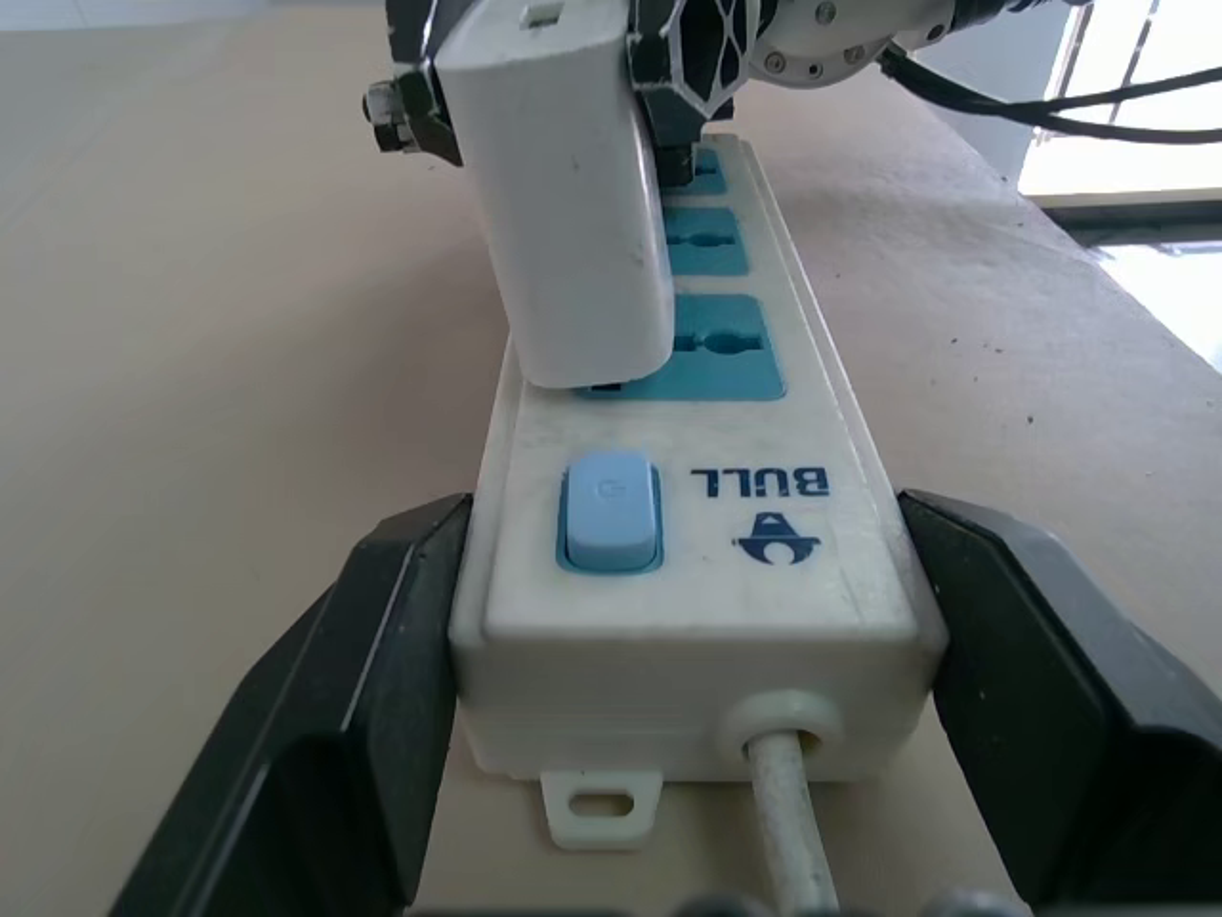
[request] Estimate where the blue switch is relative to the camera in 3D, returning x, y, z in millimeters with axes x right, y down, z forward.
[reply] [-1, 6, 94]
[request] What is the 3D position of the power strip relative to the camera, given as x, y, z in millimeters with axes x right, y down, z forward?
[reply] [18, 14, 90]
